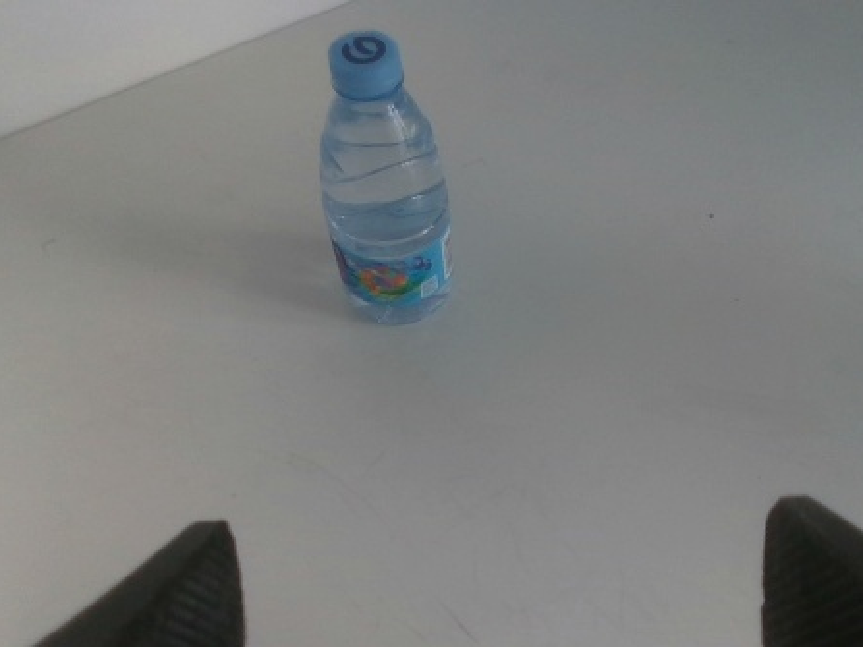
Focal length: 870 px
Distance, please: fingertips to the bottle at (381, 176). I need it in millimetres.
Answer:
308 mm.
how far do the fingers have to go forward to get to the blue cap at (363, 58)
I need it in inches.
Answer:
11.6 in.
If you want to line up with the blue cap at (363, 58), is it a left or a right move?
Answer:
Left.
